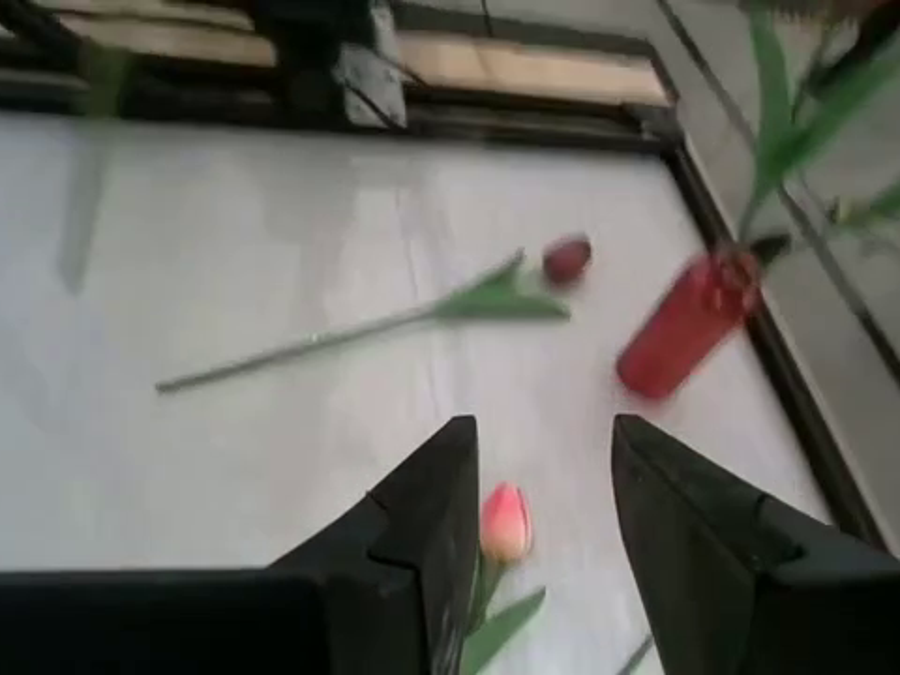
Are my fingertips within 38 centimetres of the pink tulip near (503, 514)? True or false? True.
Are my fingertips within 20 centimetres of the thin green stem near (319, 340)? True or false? False.
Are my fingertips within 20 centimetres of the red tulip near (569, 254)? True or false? False.
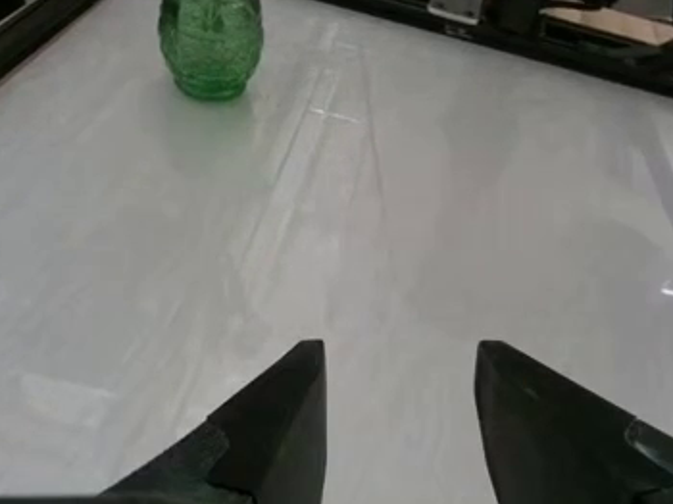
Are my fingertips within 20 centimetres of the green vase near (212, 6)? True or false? False.
